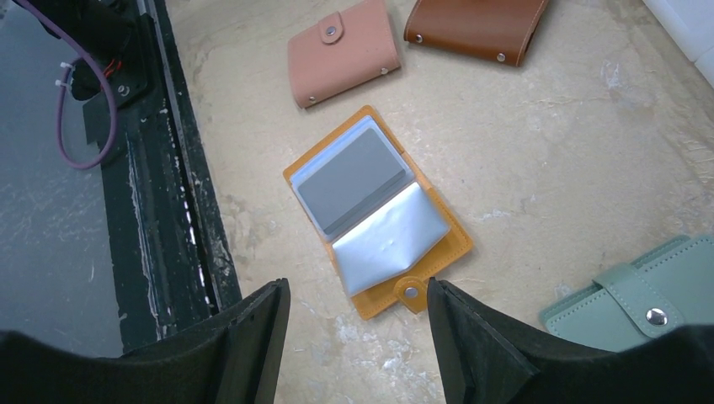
fingertips to the grey credit card at (x=354, y=181) (inches): 6.9
hand lateral shift for the green wallet at (x=640, y=295) (inches; use signs: + is left): -6.4
the green wallet at (x=640, y=295) depth value (inches): 8.2
